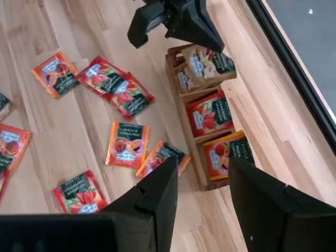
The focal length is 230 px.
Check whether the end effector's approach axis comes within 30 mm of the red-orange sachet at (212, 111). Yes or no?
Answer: No.
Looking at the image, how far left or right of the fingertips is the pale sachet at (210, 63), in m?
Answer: From here, 0.029 m to the right.
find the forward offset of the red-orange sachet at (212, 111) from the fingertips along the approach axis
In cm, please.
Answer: 27.7 cm more.
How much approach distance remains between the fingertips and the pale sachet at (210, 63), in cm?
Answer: Roughly 27.3 cm ahead of the tips.
